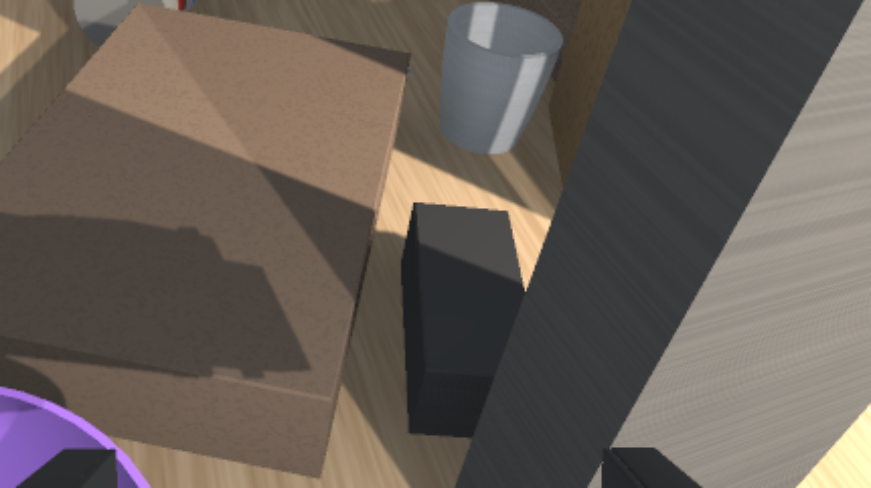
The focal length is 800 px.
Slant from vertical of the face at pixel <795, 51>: 0 deg
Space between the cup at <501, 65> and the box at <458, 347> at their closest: 80 mm
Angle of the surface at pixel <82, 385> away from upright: 0 deg
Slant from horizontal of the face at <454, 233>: 0 deg
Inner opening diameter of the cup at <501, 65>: 49 mm
